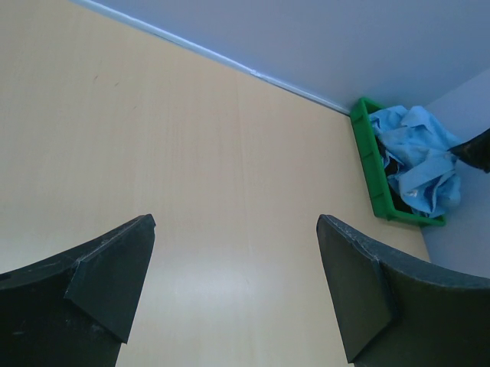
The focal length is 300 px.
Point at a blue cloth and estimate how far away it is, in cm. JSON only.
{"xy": [426, 181], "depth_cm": 70.8}
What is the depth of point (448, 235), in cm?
81.0
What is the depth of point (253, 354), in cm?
45.5
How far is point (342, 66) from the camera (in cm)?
74.9
